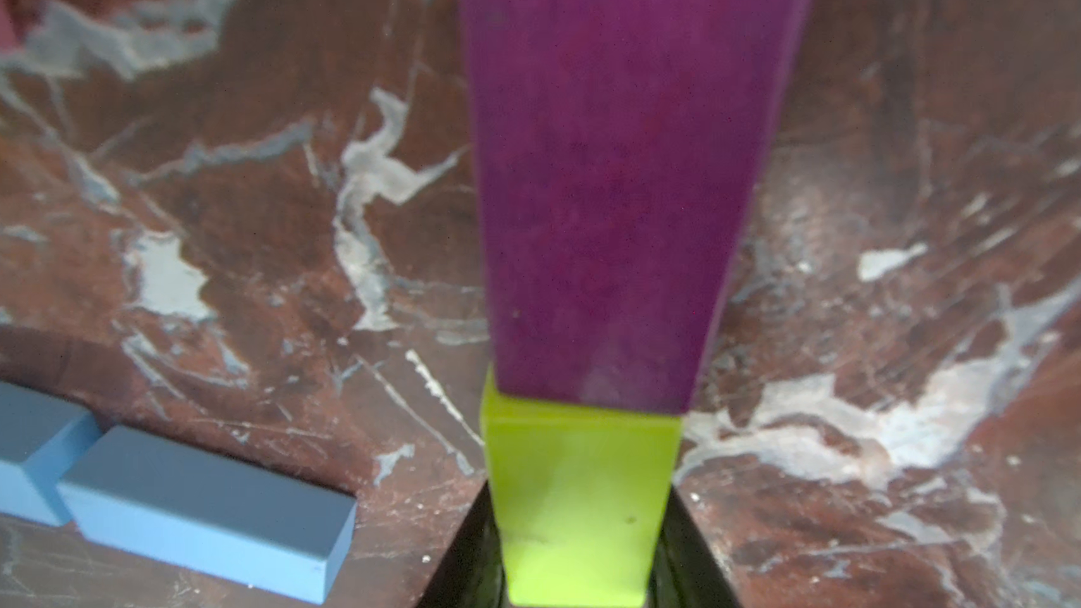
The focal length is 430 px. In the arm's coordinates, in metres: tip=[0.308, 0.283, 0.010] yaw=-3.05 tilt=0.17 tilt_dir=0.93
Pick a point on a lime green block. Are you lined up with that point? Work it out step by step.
Lime green block: pixel (573, 495)
Going straight down, the gripper lands at: (579, 492)
Error right in the image ≈ 0.000 m
Error up in the image ≈ 0.024 m
Image right, in the arm's axes = (cos(yaw), sin(yaw)) = (cos(-3.05), sin(-3.05)) = (-0.996, -0.091)
Image up, in the arm's axes = (-sin(yaw), cos(yaw)) = (0.091, -0.996)
Move = error right × image right + error up × image up = 0.000 × (-0.996, -0.091) + 0.024 × (0.091, -0.996) = (0.002, -0.024) m
Goal = tip + move = (0.308, 0.283) + (0.002, -0.024) = (0.310, 0.259) m
Distance to move = √(0.002² + (-0.024)²) = 0.024 m
Lined up (within 0.02 m)? 0.024 ≥ 0.02, so no
